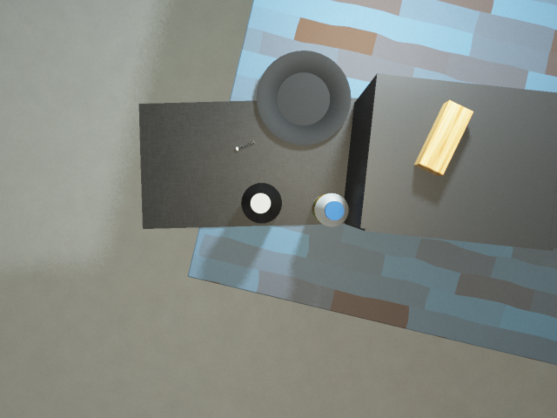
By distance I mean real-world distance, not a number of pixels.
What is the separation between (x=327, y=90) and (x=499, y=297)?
49.0 centimetres

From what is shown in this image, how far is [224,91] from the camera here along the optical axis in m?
1.963

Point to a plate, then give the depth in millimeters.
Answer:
(304, 97), 1026 millimeters

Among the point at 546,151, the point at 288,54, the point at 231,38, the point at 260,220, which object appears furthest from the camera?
the point at 231,38

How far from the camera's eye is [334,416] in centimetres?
197.9

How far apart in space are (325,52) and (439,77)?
210 mm

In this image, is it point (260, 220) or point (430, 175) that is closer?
point (430, 175)

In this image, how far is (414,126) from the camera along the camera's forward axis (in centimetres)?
79.3

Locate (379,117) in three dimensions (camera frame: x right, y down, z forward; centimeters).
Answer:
(14.0, -12.7, 79.2)

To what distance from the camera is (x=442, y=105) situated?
2.594 feet

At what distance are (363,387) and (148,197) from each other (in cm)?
125.9

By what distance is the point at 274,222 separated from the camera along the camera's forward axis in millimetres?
1034

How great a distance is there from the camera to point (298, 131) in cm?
102.1

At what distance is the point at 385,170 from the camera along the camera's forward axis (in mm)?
793

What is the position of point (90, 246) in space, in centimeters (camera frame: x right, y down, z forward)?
(-65.0, 13.1, 197.1)

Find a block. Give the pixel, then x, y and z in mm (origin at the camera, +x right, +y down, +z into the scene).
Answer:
(444, 138), at (222, -95, 762)

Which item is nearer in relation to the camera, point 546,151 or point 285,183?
point 546,151

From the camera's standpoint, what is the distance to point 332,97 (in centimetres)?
102.5

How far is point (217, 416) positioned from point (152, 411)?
22.5 centimetres
